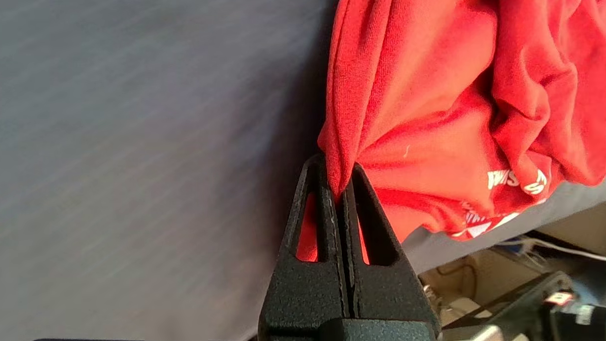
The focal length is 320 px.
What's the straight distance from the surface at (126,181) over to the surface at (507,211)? about 20.9 centimetres
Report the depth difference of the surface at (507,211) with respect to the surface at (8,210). about 9.7 centimetres
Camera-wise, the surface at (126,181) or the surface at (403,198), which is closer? the surface at (126,181)
